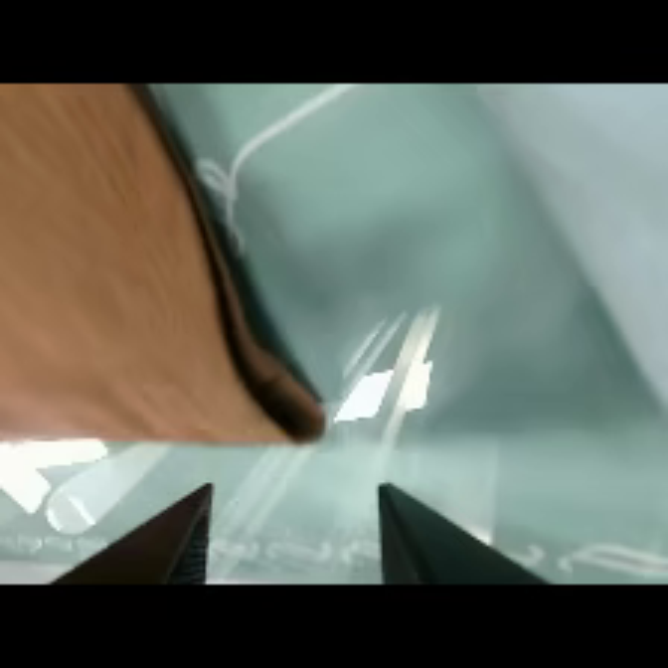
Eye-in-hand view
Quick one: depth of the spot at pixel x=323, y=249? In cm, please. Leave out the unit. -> 16.4
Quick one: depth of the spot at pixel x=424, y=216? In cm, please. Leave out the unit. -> 14.4
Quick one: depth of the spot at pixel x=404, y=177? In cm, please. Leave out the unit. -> 14.0
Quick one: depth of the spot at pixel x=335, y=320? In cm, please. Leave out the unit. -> 17.8
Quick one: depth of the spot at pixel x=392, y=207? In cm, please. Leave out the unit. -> 14.7
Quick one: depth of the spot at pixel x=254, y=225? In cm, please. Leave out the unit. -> 17.0
